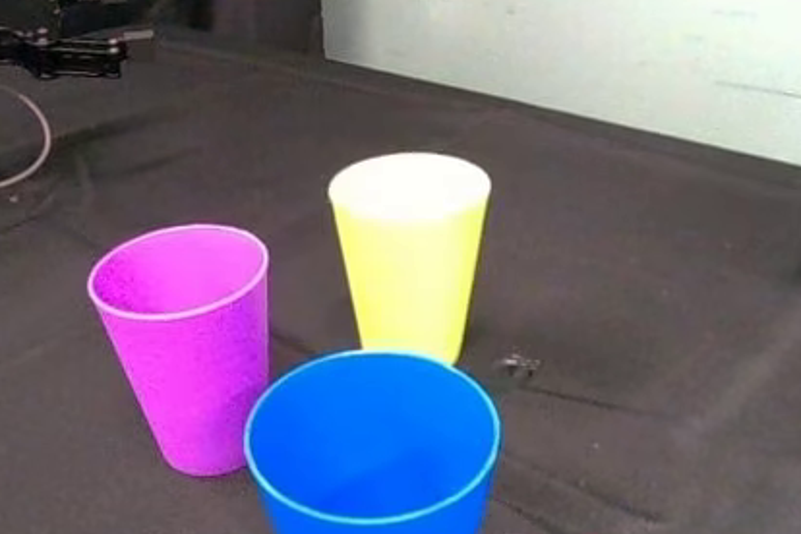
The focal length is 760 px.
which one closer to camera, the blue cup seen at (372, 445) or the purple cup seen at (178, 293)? The blue cup.
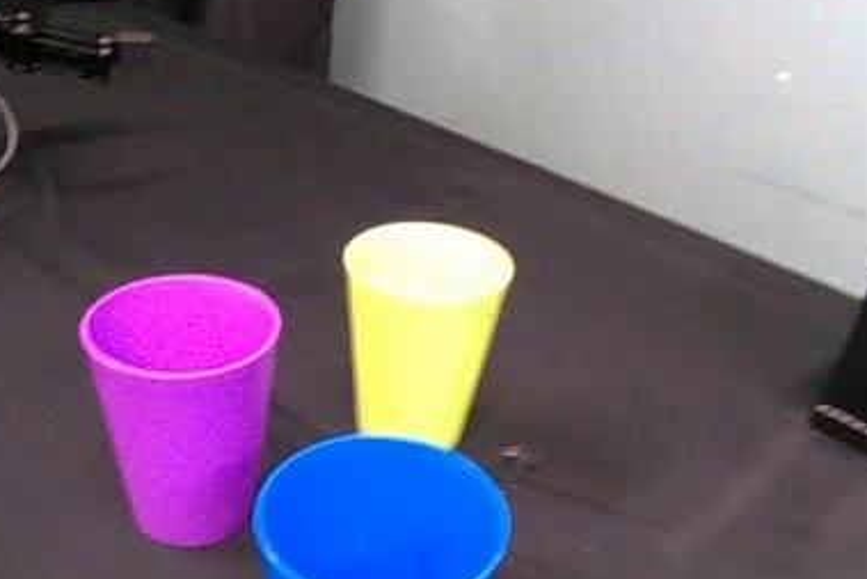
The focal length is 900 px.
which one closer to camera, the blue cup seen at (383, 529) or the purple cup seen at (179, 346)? The blue cup.
